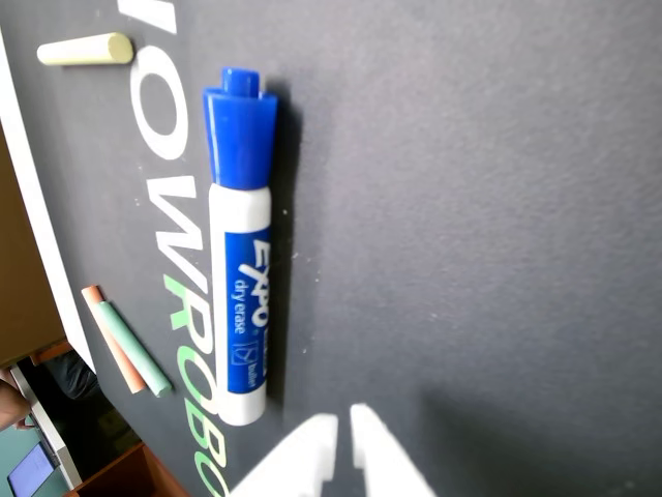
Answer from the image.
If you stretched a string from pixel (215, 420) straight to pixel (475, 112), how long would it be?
18.7 cm.
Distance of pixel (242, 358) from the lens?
11.9 cm.
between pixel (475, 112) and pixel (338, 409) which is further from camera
Pixel (338, 409).
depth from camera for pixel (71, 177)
21.4 cm.
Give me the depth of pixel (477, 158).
6.7 cm.
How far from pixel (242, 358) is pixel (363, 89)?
8.9 cm.
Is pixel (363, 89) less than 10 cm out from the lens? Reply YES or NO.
YES.
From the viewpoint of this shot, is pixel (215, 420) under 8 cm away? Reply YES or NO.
NO.
